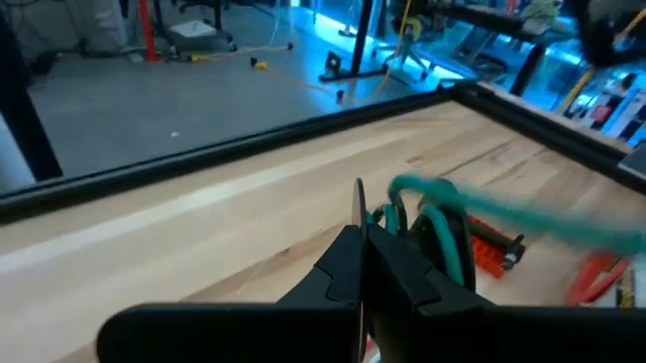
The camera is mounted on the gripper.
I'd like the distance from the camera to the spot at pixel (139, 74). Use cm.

Roughly 249.1 centimetres from the viewpoint.

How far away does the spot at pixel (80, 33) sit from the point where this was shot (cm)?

269.2 centimetres or so.

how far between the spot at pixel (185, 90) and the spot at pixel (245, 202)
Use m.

Around 2.381 metres.

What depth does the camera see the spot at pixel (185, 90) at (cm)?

239.3 centimetres from the camera.

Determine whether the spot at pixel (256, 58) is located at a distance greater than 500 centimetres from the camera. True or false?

false

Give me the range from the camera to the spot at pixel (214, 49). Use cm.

Its depth is about 315.0 centimetres.

